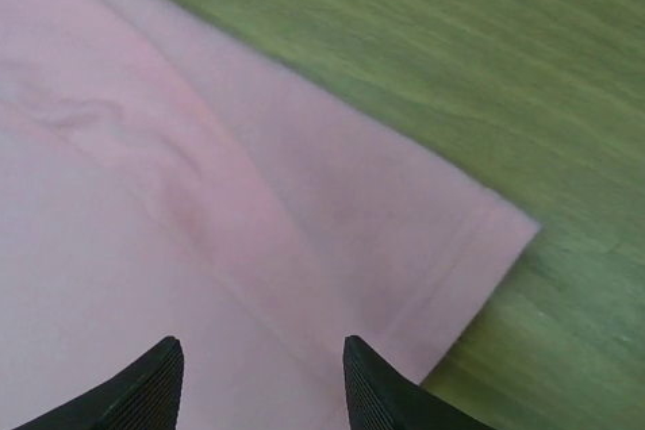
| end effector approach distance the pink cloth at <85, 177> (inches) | 5 |
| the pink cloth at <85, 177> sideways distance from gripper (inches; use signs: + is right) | -3 |
